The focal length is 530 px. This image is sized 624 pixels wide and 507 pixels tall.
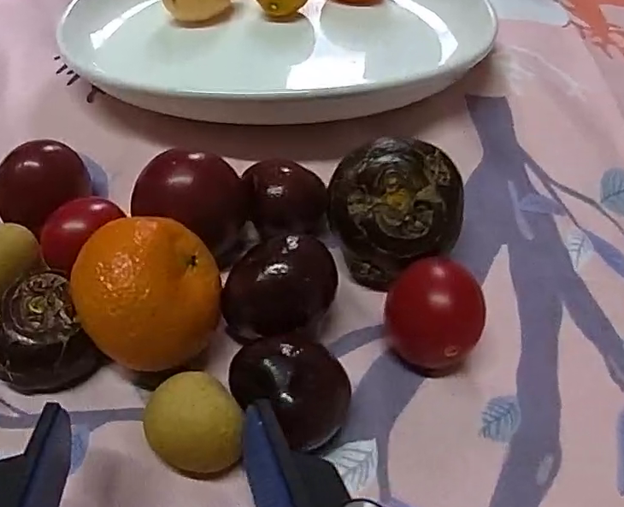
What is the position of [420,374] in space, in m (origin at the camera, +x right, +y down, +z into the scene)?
(0.034, 0.035, 0.155)

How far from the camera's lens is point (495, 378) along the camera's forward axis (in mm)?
155

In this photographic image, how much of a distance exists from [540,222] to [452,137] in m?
0.06

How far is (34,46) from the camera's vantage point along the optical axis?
31.7cm

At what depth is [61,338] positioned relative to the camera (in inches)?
5.40

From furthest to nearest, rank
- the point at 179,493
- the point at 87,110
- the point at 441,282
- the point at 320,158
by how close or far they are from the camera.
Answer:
1. the point at 87,110
2. the point at 320,158
3. the point at 441,282
4. the point at 179,493

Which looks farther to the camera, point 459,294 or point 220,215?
point 220,215

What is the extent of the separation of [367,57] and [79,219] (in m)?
0.18

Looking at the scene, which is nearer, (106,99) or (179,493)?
(179,493)

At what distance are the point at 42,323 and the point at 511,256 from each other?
0.16 m

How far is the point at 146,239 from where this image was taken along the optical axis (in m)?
0.14

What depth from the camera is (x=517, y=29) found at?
31.8 centimetres

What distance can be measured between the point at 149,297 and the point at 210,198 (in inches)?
1.83

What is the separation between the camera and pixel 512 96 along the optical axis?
0.26 metres

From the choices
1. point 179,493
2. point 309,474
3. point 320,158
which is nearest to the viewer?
point 309,474

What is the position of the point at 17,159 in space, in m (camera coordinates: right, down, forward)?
(-0.110, -0.038, 0.176)

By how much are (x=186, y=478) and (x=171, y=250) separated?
6.2 cm

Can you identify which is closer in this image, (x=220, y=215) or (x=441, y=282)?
(x=441, y=282)

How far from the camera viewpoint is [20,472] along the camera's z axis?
75mm

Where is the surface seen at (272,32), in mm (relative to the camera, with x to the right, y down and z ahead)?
(-18, -133, 299)

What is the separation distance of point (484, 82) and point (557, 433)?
0.633ft

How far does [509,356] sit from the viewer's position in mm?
160

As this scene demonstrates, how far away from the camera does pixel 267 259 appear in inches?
5.78
